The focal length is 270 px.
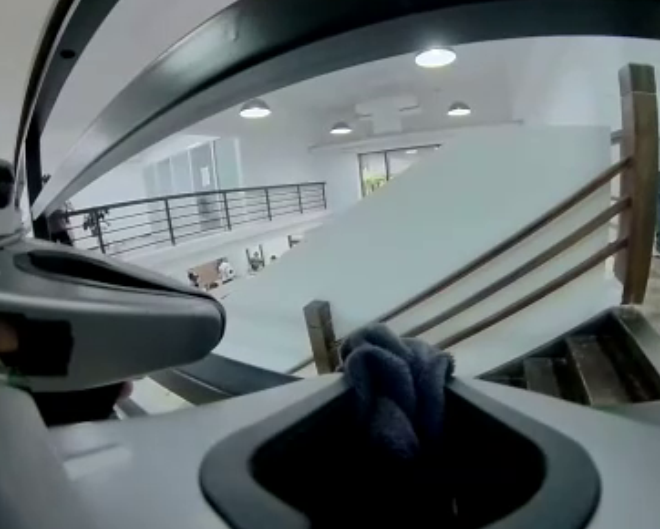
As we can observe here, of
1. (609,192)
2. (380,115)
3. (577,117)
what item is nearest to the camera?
(609,192)

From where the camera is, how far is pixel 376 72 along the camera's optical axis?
15.608 feet

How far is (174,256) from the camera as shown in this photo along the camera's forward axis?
15.262ft

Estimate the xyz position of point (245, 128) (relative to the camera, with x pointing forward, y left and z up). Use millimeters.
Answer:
(5761, 1971, 2913)

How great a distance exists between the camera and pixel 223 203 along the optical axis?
5.970 m

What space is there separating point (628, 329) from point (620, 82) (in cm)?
122.0

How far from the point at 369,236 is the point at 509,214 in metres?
0.844

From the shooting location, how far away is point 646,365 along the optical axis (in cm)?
58.5

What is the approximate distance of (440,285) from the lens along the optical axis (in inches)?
58.50

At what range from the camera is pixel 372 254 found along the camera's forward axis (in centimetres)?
171.2

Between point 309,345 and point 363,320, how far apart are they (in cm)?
60.6

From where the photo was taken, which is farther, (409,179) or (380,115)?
(380,115)

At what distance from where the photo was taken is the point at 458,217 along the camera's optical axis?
1.358 meters

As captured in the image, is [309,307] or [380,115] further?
[380,115]

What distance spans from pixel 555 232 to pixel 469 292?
58.4cm

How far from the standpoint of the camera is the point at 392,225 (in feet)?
5.205

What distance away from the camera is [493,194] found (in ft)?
4.011

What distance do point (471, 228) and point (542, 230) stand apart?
0.382m

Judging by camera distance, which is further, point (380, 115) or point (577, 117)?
point (380, 115)

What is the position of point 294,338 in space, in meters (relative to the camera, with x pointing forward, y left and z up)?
(2.324, 0.306, -0.611)

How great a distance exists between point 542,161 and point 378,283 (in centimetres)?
120.4

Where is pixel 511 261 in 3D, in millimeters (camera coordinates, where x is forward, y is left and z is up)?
(1248, -952, 2)

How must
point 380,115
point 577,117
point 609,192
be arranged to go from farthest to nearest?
point 380,115 > point 577,117 > point 609,192
